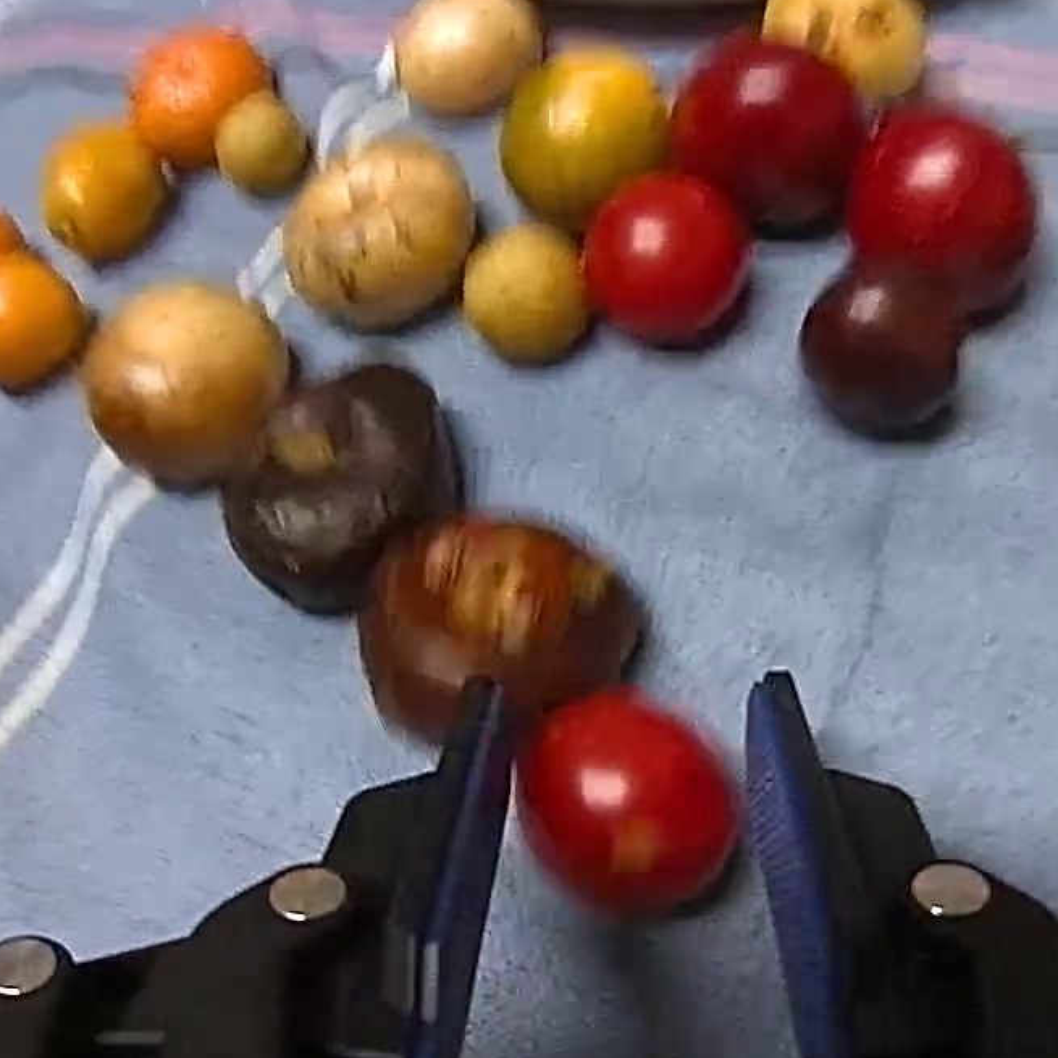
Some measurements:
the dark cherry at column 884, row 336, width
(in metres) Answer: I'd put it at 0.026m.
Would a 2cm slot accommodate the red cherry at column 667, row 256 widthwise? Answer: No
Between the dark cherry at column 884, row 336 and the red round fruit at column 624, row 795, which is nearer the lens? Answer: The red round fruit is nearer the lens.
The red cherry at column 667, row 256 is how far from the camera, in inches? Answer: Around 7.1in.
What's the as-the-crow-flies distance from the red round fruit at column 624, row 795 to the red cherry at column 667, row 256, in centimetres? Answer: roughly 10.4cm
